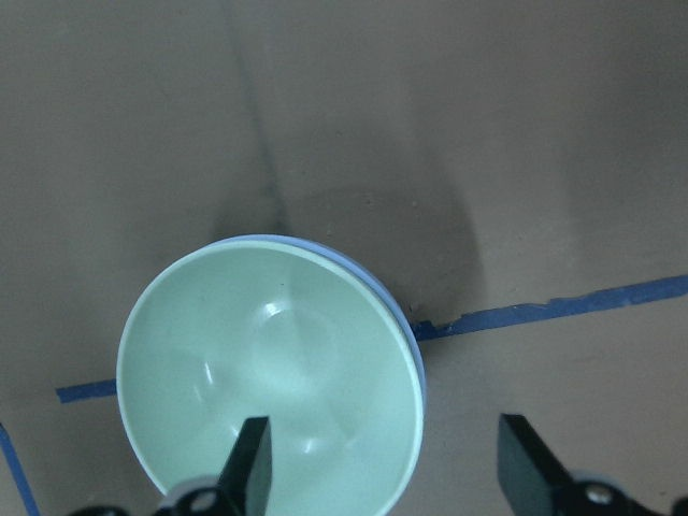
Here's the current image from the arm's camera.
Weighing pixel [371, 454] against pixel [263, 492] for camera distance, the nearer is pixel [263, 492].
Along the camera's viewing axis, pixel [281, 484] is 241 millimeters out.
The estimated distance from pixel [263, 492] to pixel [481, 211] is 159 millimeters.
Along the optical axis, pixel [25, 369] is offset behind pixel [481, 211] by 71 millimeters.
The camera sees pixel [455, 427] at a depth of 265 millimeters.
Pixel [449, 392] lies at roughly 262 millimeters from the camera.
